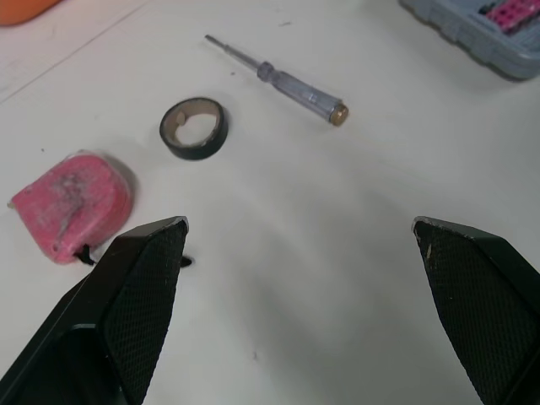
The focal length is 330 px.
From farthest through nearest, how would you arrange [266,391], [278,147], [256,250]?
1. [278,147]
2. [256,250]
3. [266,391]

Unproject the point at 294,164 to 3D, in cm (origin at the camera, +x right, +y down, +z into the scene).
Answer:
(1.3, -2.1, 19.5)

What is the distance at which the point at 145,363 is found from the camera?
0.07m

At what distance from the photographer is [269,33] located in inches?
9.84

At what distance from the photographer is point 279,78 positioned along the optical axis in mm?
221

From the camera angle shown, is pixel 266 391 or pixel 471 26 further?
pixel 471 26

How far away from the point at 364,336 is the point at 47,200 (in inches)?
7.22

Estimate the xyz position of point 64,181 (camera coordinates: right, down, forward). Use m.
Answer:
(-0.120, -0.010, 0.190)

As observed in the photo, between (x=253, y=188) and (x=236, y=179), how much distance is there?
13 millimetres

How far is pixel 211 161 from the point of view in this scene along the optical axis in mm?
207

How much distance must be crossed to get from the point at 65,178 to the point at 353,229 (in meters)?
0.17

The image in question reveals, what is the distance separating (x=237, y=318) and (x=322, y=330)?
0.04 meters

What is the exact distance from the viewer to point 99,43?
11.34 inches

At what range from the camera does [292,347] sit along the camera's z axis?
0.493ft

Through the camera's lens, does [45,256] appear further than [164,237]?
Yes

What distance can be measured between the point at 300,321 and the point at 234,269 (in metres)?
0.04

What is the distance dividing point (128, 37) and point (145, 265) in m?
0.28

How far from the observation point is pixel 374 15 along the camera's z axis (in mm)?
238

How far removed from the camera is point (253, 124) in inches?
8.44

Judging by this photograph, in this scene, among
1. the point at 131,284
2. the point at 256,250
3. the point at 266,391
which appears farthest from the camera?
the point at 256,250

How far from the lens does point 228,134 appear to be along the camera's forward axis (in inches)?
8.42

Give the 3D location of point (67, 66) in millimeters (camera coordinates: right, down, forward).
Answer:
(-176, -115, 282)

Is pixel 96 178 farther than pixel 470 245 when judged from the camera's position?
Yes
